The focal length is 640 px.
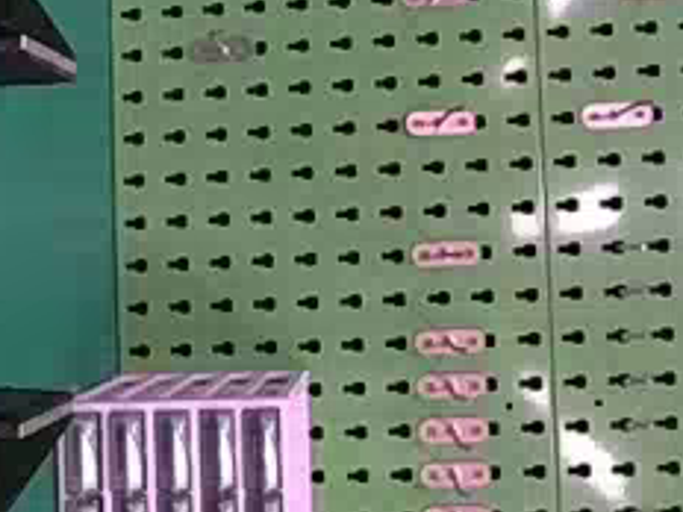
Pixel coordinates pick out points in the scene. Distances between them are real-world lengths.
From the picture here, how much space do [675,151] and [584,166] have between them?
0.104 metres

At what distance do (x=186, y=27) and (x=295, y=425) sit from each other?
0.471m

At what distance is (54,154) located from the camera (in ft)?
1.999

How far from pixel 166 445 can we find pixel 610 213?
0.532m

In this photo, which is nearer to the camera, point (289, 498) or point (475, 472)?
point (289, 498)

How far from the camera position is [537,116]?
718 millimetres

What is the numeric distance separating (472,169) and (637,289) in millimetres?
230

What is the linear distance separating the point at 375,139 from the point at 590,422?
401 mm

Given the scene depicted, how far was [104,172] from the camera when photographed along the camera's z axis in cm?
72.1

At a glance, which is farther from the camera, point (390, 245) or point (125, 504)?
point (390, 245)

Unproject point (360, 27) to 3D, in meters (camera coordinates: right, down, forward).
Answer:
(0.023, -0.266, 0.730)

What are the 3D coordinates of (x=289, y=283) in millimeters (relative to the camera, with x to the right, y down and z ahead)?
(-59, 32, 735)

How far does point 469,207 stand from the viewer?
2.406 feet

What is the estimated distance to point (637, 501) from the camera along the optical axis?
714mm

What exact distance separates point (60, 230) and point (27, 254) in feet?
0.206

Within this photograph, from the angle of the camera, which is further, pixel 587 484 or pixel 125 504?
pixel 587 484

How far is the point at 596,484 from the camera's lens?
2.352ft

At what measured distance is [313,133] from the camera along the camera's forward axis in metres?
0.732

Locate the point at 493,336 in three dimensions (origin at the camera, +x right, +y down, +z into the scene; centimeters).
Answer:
(17.5, 9.3, 73.3)

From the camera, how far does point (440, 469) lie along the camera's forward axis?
72.6 centimetres

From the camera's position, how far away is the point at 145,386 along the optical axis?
67.1cm
